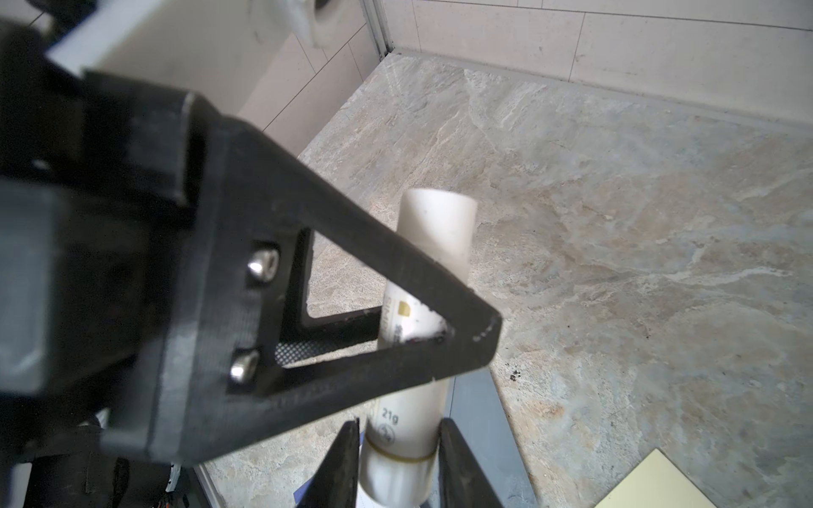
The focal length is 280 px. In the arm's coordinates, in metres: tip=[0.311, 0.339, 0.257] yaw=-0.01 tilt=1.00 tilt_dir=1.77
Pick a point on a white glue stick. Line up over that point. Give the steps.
White glue stick: pixel (435, 233)
Going straight down, the gripper lands at: (388, 437)
Error right in the image ≈ 0.026 m
Error up in the image ≈ 0.048 m
Image right, in the arm's axes = (cos(yaw), sin(yaw)) = (cos(-0.01), sin(-0.01)) = (1.000, -0.010)
Image up, in the arm's axes = (-sin(yaw), cos(yaw)) = (0.010, 1.000)
Move = error right × image right + error up × image up = 0.026 × (1.000, -0.010) + 0.048 × (0.010, 1.000) = (0.026, 0.048) m
New position = tip + move = (0.311, 0.339) + (0.026, 0.048) = (0.337, 0.387) m
Distance to move = √(0.026² + 0.048²) = 0.055 m
Already lined up (within 0.02 m)? 0.055 ≥ 0.02, so no
